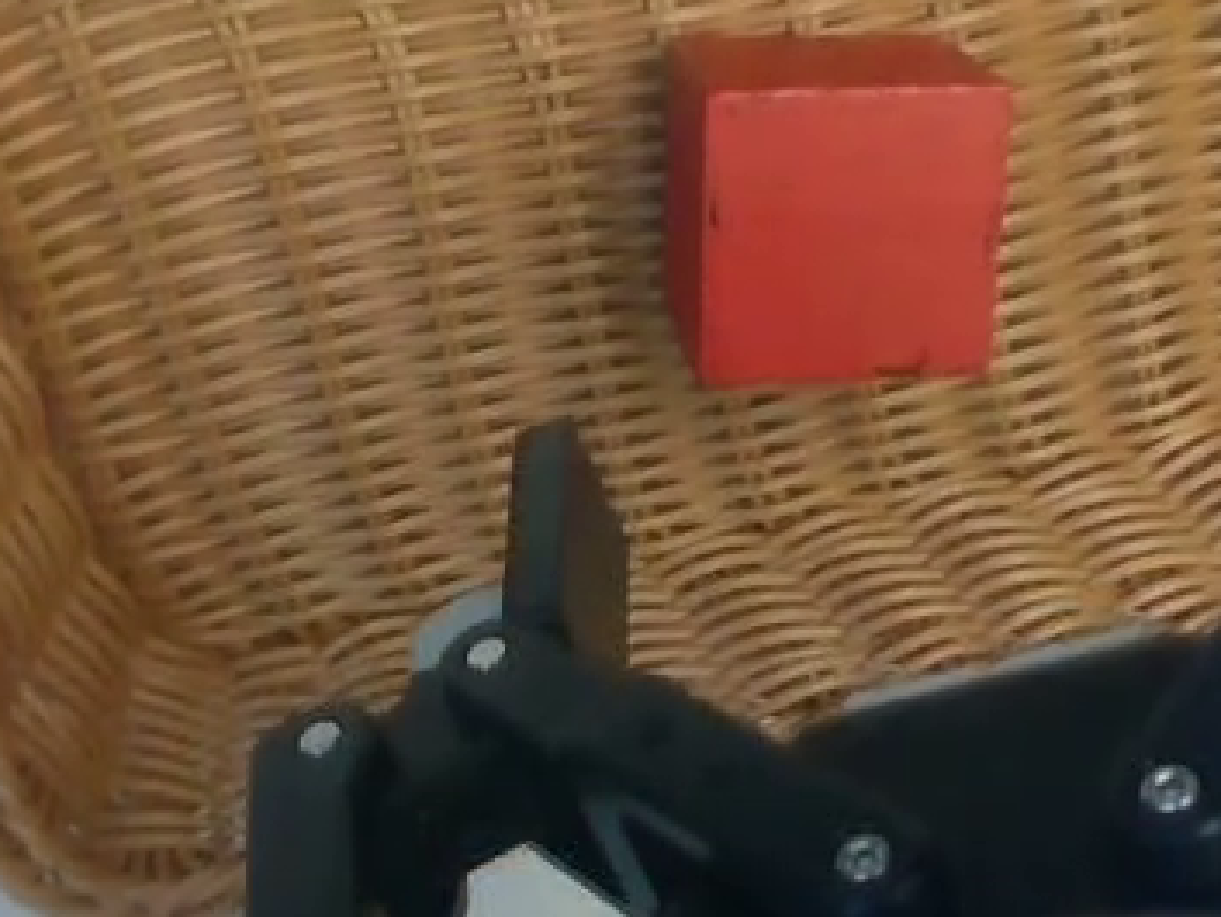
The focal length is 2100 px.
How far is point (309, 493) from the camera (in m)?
0.413
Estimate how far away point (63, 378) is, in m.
0.397
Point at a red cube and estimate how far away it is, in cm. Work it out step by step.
Position in the image: (831, 160)
Endpoints: (838, 39), (838, 382)
Apparent span = 382 - 39 = 343 px
Actual span ≈ 6.0 cm
Distance from the camera = focal length × actual span / apparent span = 2100 × 6.0 / 343 = 36.7 cm
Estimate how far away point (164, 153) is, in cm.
38.2
